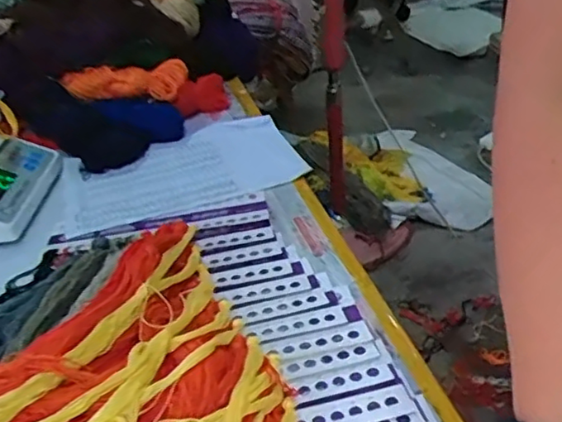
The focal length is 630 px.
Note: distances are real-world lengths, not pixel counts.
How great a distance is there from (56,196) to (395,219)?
1235mm

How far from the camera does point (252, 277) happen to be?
2.008ft

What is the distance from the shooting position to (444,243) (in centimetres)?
175.9

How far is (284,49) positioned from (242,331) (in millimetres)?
2148

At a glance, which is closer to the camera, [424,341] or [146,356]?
[146,356]

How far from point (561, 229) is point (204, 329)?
0.322 metres

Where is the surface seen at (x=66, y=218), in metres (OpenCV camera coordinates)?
(-0.256, 0.008, 0.769)

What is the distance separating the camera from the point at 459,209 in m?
1.880

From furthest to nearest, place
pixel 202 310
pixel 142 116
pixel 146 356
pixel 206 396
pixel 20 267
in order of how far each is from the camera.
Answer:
pixel 142 116
pixel 20 267
pixel 202 310
pixel 146 356
pixel 206 396

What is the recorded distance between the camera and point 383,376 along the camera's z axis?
0.474 m

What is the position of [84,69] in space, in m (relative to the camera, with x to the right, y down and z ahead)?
(-0.301, -0.217, 0.985)

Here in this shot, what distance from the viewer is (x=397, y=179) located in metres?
2.048

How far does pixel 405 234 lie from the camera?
1.829 m

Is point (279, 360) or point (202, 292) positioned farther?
point (202, 292)

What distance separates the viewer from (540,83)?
253 mm

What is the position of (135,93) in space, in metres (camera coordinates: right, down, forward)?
(-0.229, -0.186, 1.010)

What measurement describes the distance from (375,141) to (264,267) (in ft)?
5.910

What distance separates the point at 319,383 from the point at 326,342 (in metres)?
0.045

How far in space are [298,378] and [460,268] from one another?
4.133 ft

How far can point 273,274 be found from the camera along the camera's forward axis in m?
0.608

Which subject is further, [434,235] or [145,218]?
[434,235]

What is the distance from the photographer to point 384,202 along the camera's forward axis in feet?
6.370

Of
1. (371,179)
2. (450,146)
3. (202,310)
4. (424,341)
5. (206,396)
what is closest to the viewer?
(206,396)
